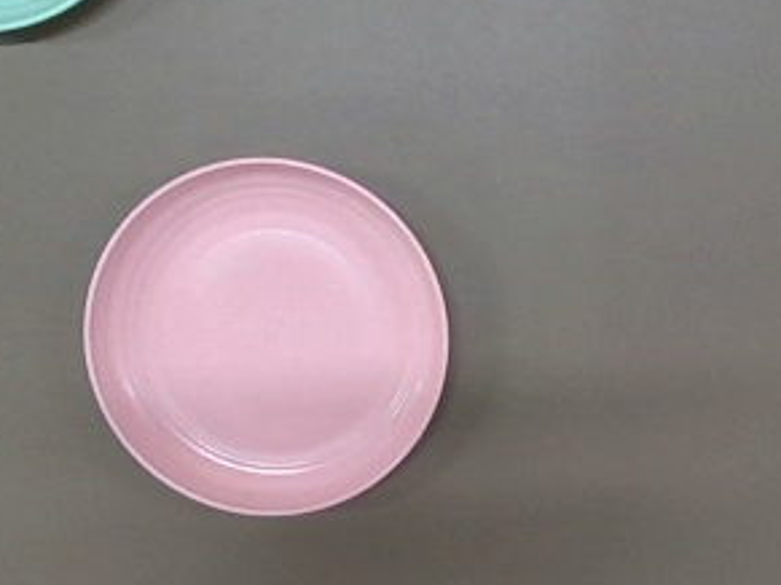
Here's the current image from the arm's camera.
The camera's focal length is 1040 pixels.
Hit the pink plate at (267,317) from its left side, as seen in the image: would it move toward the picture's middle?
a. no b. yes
b
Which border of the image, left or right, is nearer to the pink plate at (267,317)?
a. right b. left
b
